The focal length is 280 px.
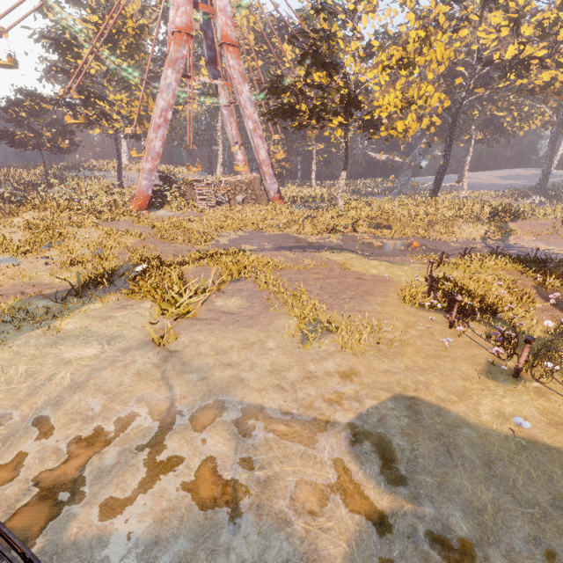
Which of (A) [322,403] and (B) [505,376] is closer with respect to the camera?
(A) [322,403]

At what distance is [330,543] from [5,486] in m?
4.15

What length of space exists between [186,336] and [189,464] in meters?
3.32

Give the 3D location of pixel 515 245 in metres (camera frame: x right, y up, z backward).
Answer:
(17.84, 2.72, -21.50)

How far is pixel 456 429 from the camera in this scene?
4684mm

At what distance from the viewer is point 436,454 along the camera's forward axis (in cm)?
425

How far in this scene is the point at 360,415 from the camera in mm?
4887

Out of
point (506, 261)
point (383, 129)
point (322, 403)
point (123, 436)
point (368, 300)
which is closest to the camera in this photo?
point (123, 436)

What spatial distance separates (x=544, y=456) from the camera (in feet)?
14.0

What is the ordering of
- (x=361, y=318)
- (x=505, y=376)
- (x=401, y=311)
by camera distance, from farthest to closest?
(x=401, y=311) → (x=361, y=318) → (x=505, y=376)

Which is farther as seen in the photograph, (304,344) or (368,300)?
(368,300)

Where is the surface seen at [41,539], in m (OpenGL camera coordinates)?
(-2.67, -2.87, -3.13)

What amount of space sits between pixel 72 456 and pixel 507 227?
30.4m

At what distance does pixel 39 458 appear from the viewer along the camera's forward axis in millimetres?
3988

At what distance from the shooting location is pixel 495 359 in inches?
257

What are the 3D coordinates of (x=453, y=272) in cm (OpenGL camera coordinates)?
(676, 36, -1106)

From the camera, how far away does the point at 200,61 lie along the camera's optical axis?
49031 millimetres

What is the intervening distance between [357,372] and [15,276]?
12135 mm

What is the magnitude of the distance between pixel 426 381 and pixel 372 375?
1081 millimetres

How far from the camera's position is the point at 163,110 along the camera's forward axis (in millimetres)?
25516

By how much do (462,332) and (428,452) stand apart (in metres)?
4.06

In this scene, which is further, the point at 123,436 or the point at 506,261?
the point at 506,261

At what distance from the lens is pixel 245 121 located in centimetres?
2972
